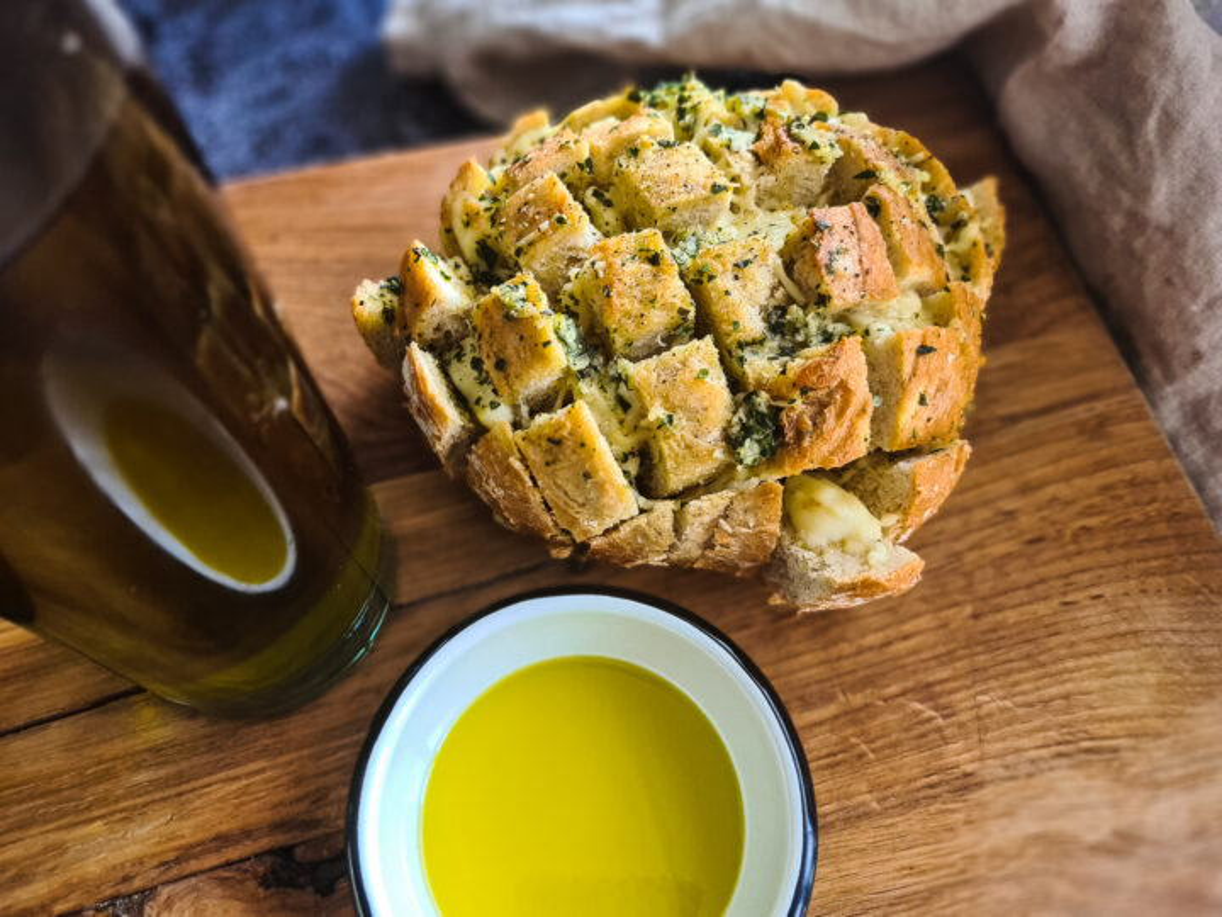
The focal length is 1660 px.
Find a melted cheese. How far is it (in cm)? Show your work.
Pixel: (830, 517)
Edges: (784, 488), (881, 549)
Size in pixels = sqrt((881 - 784)^2 + (549 - 488)^2) = 115 px
True size: about 2.7 cm
Distance = focal length * true size / size in pixels = 1660 * 2.7 / 115 = 39.0 cm
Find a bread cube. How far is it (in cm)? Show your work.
Pixel: (683, 415)
Edges: (683, 345), (683, 488)
Size in pixels = 488 - 345 = 143 px
True size: about 3.3 cm
Distance = focal length * true size / size in pixels = 1660 * 3.3 / 143 = 38.3 cm
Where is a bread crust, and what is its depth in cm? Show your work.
Pixel: (703, 337)
Edges: (357, 301), (978, 362)
Size in pixels = sqrt((978 - 357)^2 + (362 - 301)^2) = 624 px
True size: about 14.8 cm
Distance = focal length * true size / size in pixels = 1660 * 14.8 / 624 = 39.4 cm
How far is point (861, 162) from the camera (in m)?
0.408
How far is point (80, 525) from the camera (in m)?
0.344
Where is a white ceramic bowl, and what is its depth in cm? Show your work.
Pixel: (559, 637)
Edges: (365, 742), (796, 736)
Size in pixels = sqrt((796 - 365)^2 + (742 - 736)^2) = 431 px
True size: about 10.2 cm
Distance = focal length * true size / size in pixels = 1660 * 10.2 / 431 = 39.3 cm
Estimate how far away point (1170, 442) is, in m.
0.458
